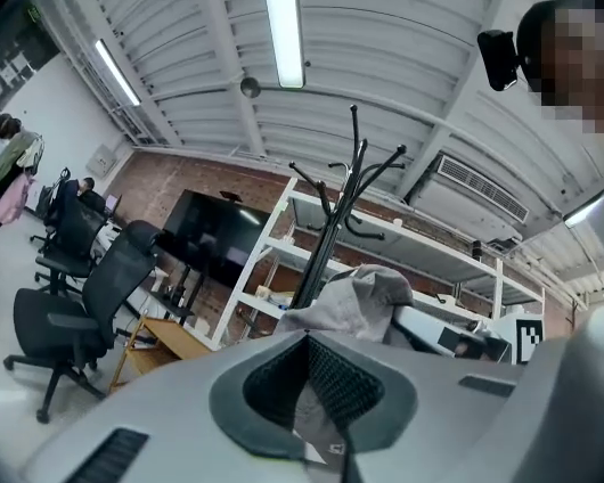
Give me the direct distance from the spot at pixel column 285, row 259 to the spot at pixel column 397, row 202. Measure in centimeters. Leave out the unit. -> 142.6
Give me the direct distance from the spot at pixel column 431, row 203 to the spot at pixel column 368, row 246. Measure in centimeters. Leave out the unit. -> 91.5
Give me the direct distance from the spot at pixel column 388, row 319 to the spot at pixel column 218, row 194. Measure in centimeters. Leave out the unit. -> 246.1
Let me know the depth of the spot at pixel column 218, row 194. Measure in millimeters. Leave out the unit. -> 2169
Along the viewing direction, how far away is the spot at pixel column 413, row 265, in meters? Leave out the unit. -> 1.610
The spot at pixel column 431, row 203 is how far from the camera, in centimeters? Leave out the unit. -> 163.4
